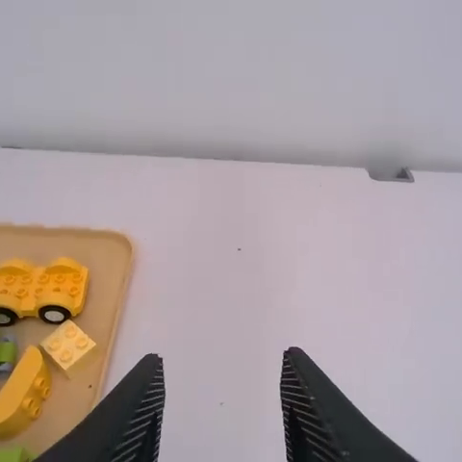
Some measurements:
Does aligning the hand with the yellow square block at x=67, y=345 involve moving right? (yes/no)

no

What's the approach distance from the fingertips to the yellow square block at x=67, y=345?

roughly 6.9 inches

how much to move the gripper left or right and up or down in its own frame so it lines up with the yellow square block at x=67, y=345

left: 5.2 inches, then down: 6.0 inches

